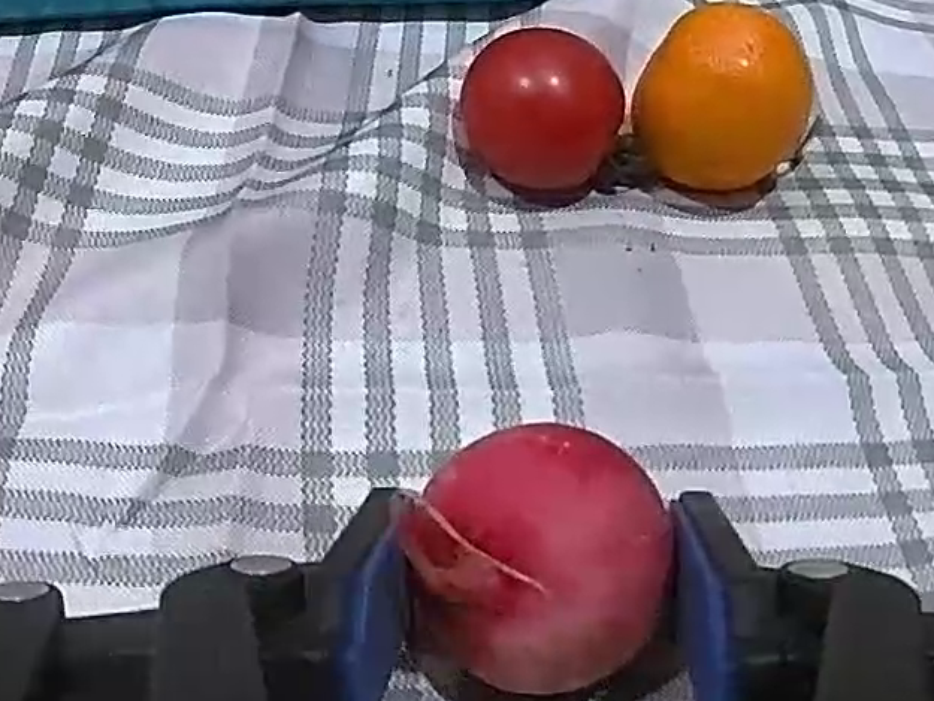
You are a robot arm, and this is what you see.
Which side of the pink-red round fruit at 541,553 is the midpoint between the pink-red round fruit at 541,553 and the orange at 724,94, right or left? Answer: right
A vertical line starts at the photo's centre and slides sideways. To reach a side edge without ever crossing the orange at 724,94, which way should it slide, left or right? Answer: left
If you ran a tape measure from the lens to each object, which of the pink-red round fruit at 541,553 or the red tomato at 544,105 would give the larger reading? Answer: the red tomato
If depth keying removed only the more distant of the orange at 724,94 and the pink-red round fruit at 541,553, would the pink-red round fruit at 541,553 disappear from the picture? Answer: no
